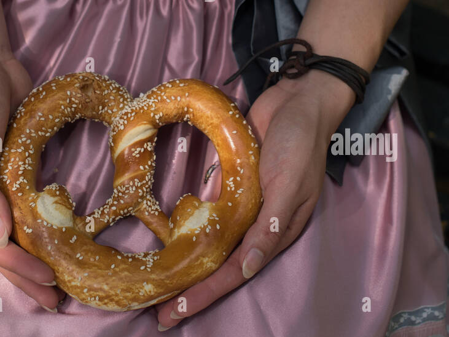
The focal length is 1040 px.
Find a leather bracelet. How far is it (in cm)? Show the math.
Location: (309, 62)
Edges: (249, 58), (369, 75)
Size in pixels = √((369 − 249)² + (75 − 58)²) = 121 px
Real size ≈ 8.0 cm
Depth = focal length × real size / size in pixels = 1040 × 8.0 / 121 = 68.8 cm
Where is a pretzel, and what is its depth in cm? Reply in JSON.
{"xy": [131, 189], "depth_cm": 64.1}
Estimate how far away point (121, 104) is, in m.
0.67
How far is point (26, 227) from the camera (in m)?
0.62
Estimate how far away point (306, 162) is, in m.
0.65
